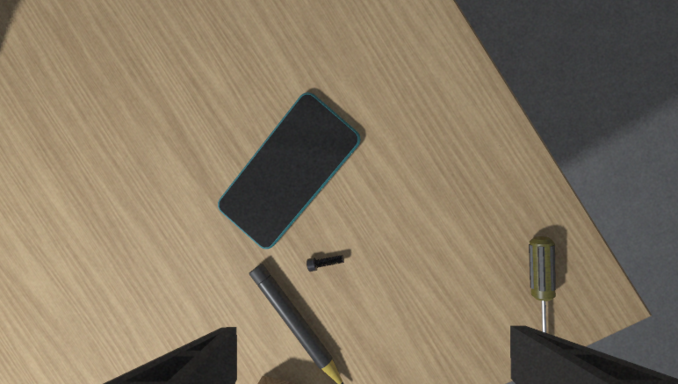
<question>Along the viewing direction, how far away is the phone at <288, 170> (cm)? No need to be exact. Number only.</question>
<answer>36</answer>
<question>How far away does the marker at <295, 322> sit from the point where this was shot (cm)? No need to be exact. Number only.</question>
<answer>36</answer>
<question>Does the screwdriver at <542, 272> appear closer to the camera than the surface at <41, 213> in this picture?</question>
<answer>yes</answer>
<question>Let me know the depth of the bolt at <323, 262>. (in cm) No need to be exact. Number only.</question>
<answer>36</answer>
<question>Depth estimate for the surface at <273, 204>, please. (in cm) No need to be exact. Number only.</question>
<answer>36</answer>
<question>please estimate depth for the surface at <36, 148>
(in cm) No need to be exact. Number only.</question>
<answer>40</answer>
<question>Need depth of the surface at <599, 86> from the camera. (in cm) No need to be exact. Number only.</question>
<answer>106</answer>
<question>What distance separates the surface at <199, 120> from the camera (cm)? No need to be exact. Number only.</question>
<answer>37</answer>
